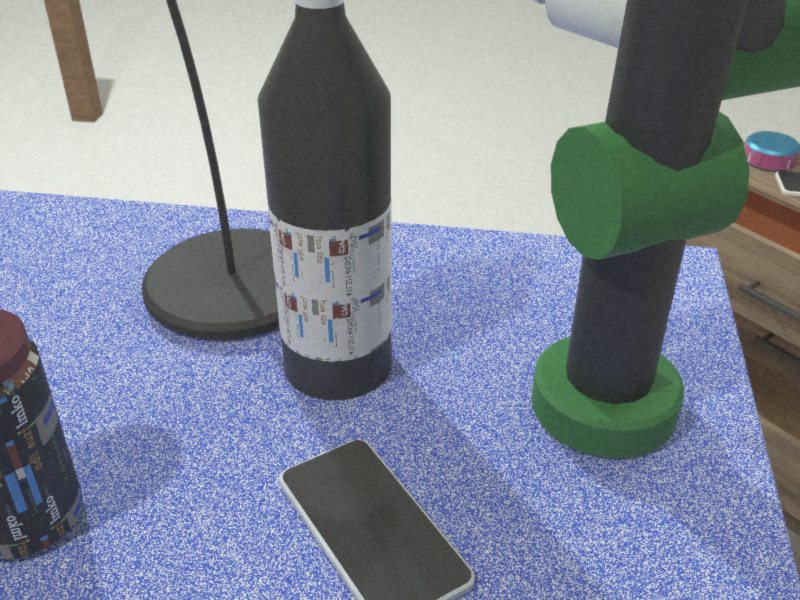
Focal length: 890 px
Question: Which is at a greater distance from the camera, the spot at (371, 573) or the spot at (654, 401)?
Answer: Of the spot at (371, 573) and the spot at (654, 401), the more distant from the viewpoint is the spot at (654, 401).

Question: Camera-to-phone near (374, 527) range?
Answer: In this image, the depth of the phone near (374, 527) is roughly 0.579 meters.

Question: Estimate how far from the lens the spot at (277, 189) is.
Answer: The spot at (277, 189) sits 0.595 meters from the camera.

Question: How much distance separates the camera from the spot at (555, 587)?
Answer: The spot at (555, 587) has a depth from the camera of 0.552 meters.

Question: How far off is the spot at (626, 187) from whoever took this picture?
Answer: In camera coordinates, the spot at (626, 187) has a depth of 0.514 meters.

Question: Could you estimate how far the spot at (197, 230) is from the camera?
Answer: The range from the camera to the spot at (197, 230) is 0.891 meters.

